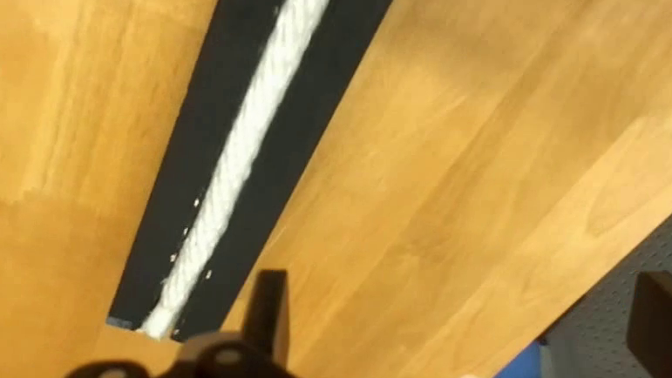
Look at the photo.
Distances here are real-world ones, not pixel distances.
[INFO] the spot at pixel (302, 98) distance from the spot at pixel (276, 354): 19.2 cm
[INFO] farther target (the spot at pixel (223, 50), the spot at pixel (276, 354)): the spot at pixel (223, 50)
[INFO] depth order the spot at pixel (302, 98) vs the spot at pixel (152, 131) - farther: the spot at pixel (152, 131)
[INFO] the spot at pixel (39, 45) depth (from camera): 35.2 cm
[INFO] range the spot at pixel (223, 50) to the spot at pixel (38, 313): 29.9 cm
